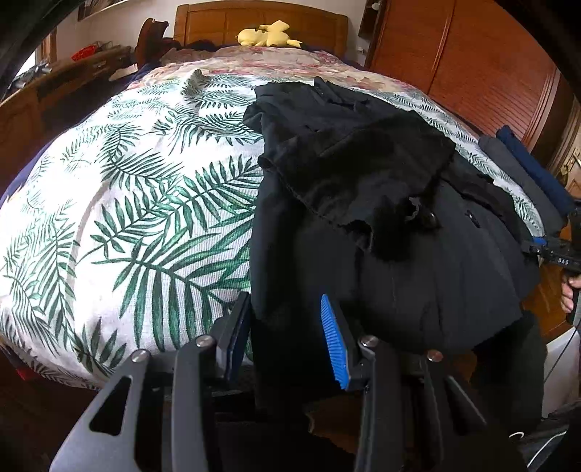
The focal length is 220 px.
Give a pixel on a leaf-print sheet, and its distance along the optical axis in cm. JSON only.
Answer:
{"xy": [108, 203], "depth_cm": 14.9}

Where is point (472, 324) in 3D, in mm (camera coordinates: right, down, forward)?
(153, 69, 128)

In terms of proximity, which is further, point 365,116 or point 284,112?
point 365,116

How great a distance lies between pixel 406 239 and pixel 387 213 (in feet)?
0.131

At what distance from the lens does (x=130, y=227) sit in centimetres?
13.8

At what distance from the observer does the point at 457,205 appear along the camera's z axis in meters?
0.203

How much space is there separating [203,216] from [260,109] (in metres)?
0.222

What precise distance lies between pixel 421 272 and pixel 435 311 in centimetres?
3.3

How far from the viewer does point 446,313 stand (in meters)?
0.135

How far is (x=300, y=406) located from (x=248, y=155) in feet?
0.653

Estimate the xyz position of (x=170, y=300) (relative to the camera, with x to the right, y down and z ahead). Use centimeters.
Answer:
(-6.7, 3.4, 11.1)

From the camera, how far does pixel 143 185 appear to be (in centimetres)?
17.2

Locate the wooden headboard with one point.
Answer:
(261, 21)

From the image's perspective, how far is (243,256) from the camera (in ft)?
0.439

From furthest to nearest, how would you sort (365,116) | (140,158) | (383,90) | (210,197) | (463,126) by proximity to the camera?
1. (383,90)
2. (463,126)
3. (365,116)
4. (140,158)
5. (210,197)

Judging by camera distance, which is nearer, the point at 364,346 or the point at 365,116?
the point at 364,346

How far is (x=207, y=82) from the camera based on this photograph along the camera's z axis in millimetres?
482

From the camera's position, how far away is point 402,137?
0.848ft

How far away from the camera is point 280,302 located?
11.4 cm
